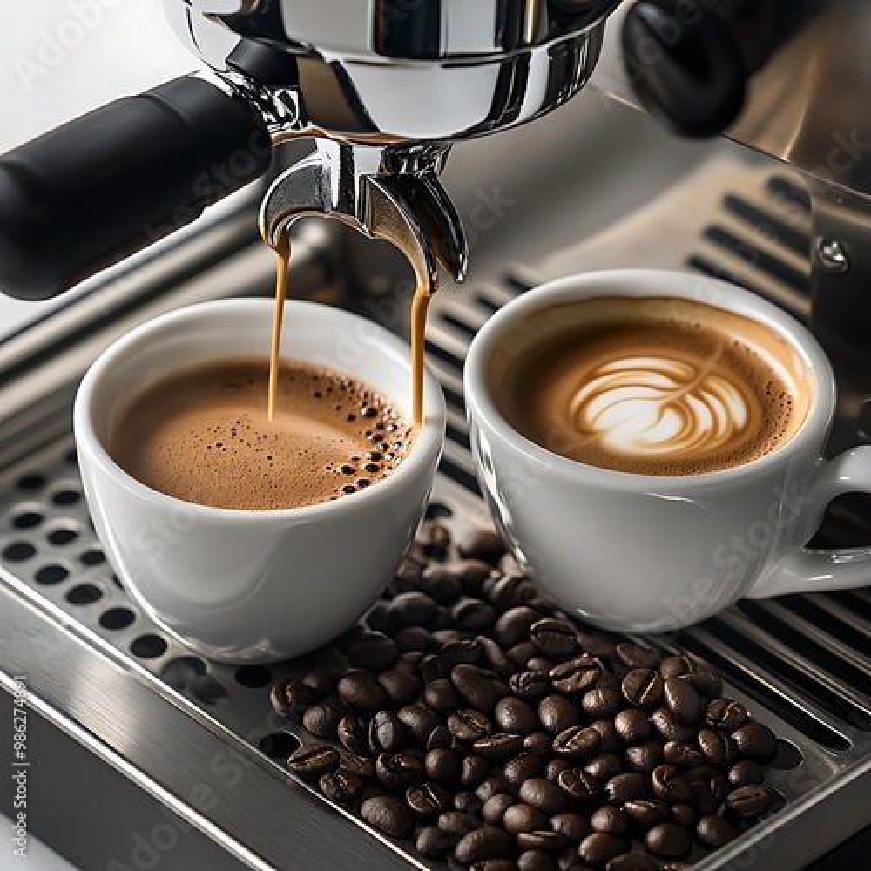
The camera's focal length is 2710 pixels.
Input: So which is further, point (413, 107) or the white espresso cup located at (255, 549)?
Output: The white espresso cup located at (255, 549)
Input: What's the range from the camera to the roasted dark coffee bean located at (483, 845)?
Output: About 0.508 m
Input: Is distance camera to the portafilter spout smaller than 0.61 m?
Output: Yes
